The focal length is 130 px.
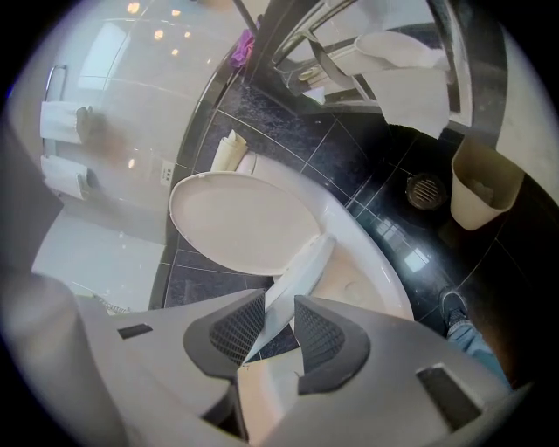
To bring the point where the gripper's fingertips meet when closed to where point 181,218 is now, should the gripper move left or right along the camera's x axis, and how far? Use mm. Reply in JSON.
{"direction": "left", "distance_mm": 293}

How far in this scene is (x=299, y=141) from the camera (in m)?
0.47

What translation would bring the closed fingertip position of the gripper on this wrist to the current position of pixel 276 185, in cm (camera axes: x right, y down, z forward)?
(-0.3, -15.6, 21.1)

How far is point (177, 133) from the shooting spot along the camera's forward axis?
1.059 ft

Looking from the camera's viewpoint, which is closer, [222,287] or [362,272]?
[362,272]

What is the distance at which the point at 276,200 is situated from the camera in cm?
34.2

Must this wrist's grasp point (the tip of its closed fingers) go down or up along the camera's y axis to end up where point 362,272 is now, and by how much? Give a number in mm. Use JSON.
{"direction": "down", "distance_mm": 60}

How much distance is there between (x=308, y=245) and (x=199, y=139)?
1.727ft

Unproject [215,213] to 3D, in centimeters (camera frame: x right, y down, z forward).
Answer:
(-18.5, -3.9, 35.1)

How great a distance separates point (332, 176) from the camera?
2.039 ft

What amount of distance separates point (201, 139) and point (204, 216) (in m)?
0.28

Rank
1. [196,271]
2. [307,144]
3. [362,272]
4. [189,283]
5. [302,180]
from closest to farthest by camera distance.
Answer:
[362,272] < [302,180] < [307,144] < [189,283] < [196,271]

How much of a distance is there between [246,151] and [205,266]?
0.62 m

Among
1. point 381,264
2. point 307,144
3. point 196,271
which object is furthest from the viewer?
point 196,271

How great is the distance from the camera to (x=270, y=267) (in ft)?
1.62

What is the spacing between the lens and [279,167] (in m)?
0.42

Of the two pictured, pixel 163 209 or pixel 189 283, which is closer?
pixel 163 209

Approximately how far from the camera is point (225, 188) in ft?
1.02

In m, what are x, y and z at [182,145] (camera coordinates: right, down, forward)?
(-0.339, -0.286, 0.354)

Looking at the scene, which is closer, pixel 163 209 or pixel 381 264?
pixel 381 264

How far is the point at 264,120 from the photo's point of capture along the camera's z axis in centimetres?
39.0

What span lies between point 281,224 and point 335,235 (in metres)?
0.17

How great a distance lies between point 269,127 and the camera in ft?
1.34

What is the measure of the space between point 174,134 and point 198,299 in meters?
0.68

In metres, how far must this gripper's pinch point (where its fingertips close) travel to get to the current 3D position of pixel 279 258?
0.37

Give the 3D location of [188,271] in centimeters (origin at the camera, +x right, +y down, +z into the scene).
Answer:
(-46.9, 22.7, 57.2)

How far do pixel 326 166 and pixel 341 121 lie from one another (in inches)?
8.28
